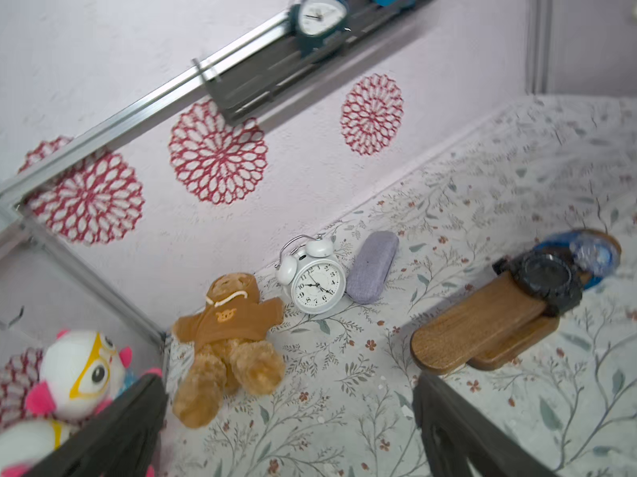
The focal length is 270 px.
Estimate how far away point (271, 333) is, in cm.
51.7
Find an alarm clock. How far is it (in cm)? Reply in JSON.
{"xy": [309, 272], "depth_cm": 45.2}
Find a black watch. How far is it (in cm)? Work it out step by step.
Location: (545, 275)
Edges: (527, 293), (559, 257)
Size in pixels = √((559 − 527)² + (293 − 257)²) = 48 px
Physical size ≈ 5.0 cm
Depth = focal length × physical size / size in pixels = 270 × 5.0 / 48 = 28.1 cm
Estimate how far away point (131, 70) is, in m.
0.459
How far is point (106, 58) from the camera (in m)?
0.442
